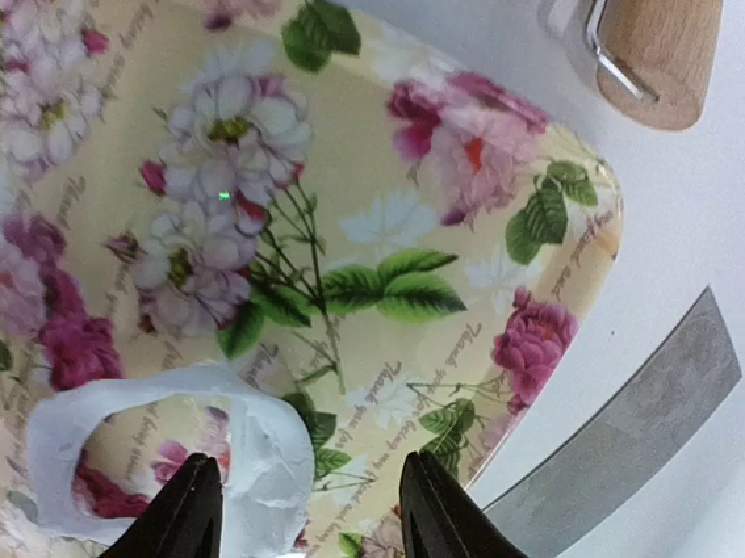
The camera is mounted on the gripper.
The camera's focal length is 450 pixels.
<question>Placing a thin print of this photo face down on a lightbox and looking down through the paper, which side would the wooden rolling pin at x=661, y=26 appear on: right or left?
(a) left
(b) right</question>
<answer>a</answer>
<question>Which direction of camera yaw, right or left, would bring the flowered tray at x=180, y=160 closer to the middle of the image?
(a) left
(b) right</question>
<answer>a</answer>
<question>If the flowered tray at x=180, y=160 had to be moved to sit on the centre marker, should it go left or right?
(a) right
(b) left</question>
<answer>a</answer>
